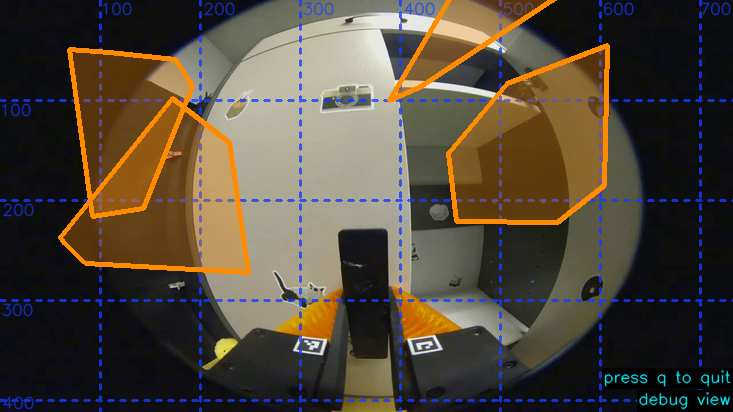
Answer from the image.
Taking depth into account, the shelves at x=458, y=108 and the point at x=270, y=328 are 17.0 inches apart.
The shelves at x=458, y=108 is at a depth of 8.4 inches.
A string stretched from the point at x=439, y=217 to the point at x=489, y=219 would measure 5.3 inches.
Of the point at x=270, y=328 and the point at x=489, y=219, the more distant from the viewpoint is the point at x=489, y=219.
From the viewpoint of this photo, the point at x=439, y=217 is 17.0 inches away.
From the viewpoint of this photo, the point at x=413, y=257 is 17.4 inches away.
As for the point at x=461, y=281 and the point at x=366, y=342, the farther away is the point at x=461, y=281.
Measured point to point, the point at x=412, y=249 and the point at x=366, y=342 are 14.0 inches apart.
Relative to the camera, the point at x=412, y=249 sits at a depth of 17.4 inches.
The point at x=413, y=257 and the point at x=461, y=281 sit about 6.9 inches from each other.
